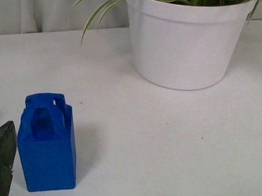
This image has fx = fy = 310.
- range to the white potted plant at pixel <188, 41> from gripper tips: 300 millimeters
